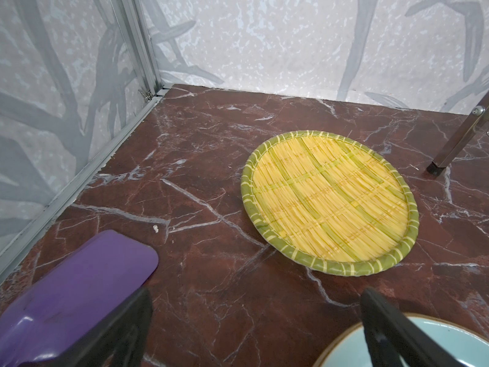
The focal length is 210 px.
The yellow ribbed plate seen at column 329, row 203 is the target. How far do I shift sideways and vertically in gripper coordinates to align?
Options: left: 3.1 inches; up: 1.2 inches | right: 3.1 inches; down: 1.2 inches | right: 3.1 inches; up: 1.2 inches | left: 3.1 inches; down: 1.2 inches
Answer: right: 3.1 inches; down: 1.2 inches
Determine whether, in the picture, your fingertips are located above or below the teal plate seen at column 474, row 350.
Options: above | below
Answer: above
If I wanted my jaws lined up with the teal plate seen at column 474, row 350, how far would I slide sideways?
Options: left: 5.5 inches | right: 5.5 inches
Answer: right: 5.5 inches
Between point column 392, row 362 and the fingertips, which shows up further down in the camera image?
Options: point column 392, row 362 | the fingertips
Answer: point column 392, row 362
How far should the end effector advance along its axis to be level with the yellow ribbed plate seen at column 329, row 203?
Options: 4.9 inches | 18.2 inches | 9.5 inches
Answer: 4.9 inches
